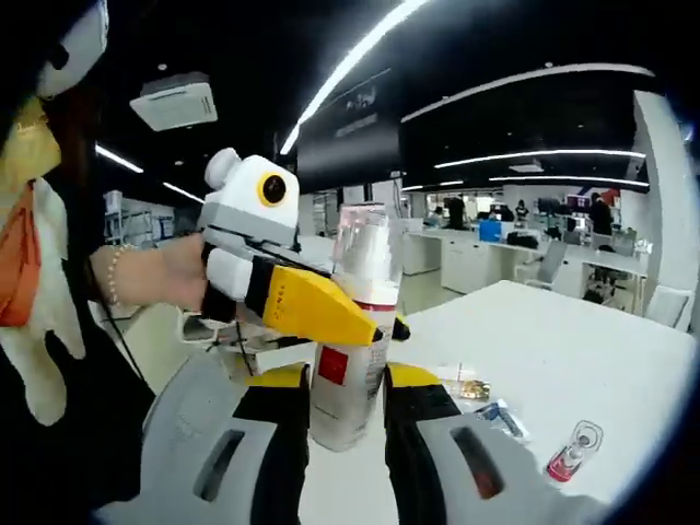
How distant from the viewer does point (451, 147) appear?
13.479 feet

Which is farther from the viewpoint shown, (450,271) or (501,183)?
(501,183)

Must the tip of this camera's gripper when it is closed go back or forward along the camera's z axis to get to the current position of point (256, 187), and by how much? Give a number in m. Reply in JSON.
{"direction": "forward", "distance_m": 0.031}

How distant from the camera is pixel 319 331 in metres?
0.084

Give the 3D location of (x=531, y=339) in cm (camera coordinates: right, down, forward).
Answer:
(51.9, 21.5, 47.2)

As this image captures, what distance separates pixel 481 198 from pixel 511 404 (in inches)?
242.40

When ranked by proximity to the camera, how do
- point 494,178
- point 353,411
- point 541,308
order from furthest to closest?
point 494,178, point 541,308, point 353,411

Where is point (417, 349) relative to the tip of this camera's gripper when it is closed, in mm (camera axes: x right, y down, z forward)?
(171, 166, 421)

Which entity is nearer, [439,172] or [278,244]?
[278,244]

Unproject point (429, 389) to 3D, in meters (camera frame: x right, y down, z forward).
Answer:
(0.033, 0.051, 0.078)

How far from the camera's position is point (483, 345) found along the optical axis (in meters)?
0.511

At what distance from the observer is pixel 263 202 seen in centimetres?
16.4

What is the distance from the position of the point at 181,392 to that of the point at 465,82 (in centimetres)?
333.1

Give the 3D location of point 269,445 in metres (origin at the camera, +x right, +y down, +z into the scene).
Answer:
(-0.022, 0.052, 0.048)

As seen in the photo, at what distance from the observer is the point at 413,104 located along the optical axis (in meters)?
2.658

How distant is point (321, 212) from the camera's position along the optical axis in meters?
5.554

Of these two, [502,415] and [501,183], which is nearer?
[502,415]

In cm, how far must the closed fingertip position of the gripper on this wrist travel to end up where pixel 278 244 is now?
11.4

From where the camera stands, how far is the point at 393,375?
91mm

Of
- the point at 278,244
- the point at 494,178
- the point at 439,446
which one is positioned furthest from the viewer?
the point at 494,178

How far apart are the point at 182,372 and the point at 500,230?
3072 mm

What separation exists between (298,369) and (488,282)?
290.3 centimetres

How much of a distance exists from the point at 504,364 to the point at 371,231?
54.0 centimetres

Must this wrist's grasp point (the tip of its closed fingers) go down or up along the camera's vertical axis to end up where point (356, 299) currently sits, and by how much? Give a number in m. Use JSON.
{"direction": "up", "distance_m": 0.041}

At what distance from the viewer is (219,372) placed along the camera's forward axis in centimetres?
30.4

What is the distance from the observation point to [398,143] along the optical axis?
535mm

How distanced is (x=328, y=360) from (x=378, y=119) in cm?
66.5
